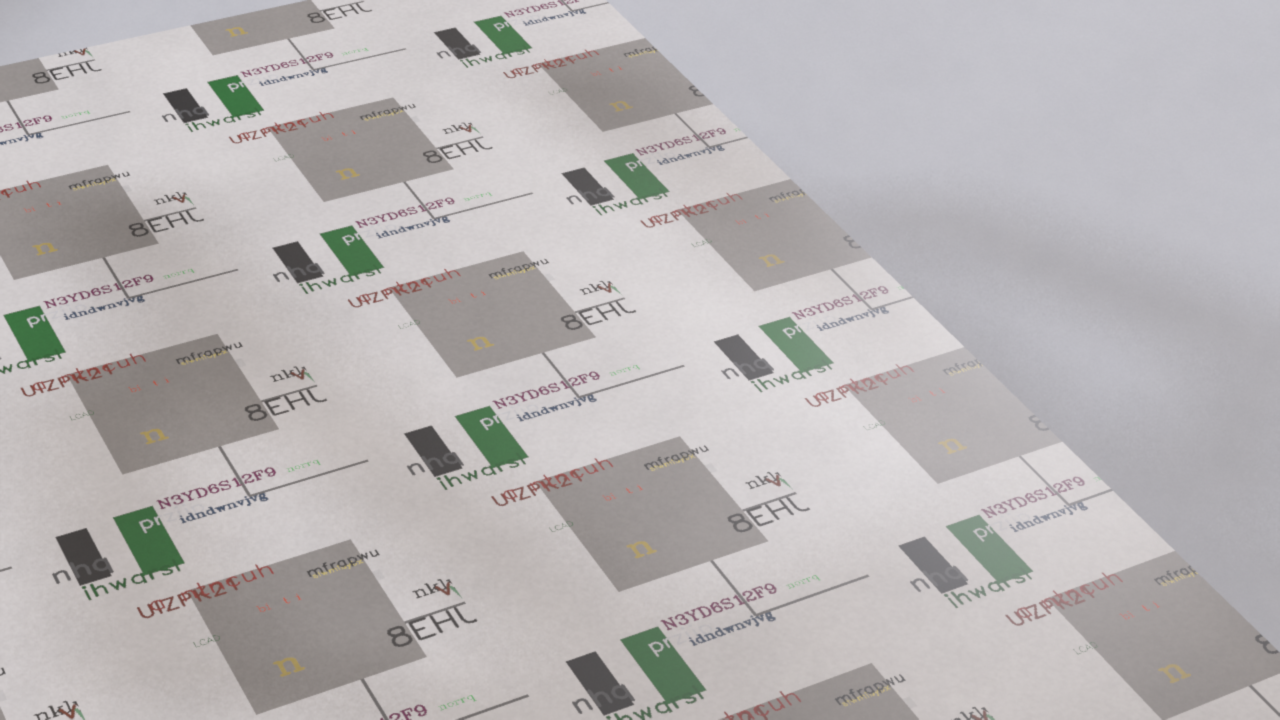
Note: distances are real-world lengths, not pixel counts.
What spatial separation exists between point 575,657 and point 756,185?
11.4 centimetres

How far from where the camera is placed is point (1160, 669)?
1.009 feet

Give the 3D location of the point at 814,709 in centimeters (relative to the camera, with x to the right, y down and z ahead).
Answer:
(2.2, 4.4, 29.9)

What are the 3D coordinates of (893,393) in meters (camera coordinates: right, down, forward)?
(0.037, 0.005, 0.351)

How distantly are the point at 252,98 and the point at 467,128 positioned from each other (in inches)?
1.48

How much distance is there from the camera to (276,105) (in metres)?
0.406

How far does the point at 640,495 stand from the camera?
330 millimetres

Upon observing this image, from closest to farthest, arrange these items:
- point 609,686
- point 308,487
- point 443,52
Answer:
point 609,686, point 308,487, point 443,52

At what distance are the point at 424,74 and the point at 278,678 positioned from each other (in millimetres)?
147

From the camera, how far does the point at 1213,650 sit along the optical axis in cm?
31.1

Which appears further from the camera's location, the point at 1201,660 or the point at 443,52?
the point at 443,52

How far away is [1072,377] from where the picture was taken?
0.372 metres

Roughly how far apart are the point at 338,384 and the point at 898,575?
8.7 cm

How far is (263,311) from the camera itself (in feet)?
1.182

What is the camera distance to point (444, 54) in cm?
42.2

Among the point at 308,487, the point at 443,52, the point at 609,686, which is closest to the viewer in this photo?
the point at 609,686

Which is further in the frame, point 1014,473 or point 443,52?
point 443,52

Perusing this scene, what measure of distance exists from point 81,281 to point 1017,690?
15.6 centimetres

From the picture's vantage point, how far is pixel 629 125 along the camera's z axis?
40.6 centimetres

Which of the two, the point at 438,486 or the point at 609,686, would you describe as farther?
the point at 438,486

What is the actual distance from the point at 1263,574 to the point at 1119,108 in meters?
0.125

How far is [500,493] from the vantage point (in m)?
0.329

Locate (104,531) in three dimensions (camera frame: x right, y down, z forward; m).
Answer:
(-0.072, 0.023, 0.320)
